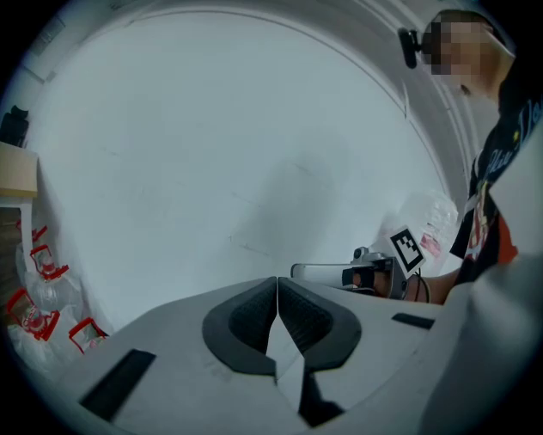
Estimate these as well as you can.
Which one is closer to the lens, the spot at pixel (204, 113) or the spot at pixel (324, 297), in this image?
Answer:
The spot at pixel (324, 297)
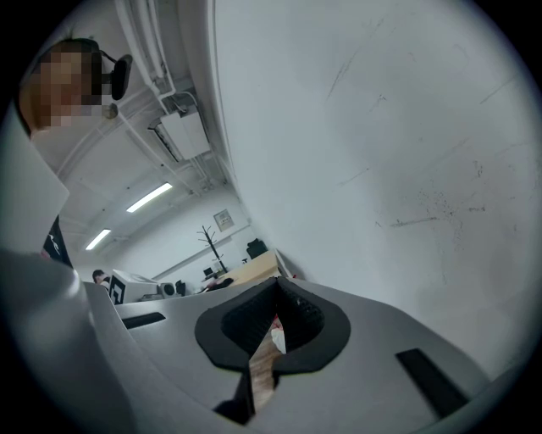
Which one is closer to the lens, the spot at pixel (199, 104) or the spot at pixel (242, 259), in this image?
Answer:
The spot at pixel (199, 104)
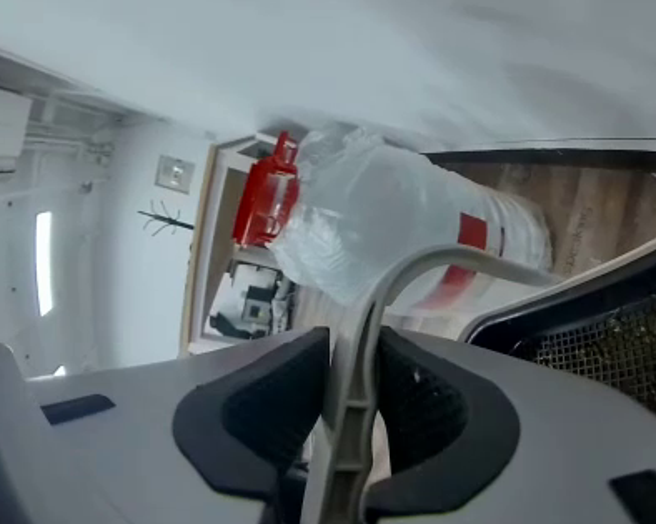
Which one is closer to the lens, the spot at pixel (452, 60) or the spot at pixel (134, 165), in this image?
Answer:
The spot at pixel (452, 60)
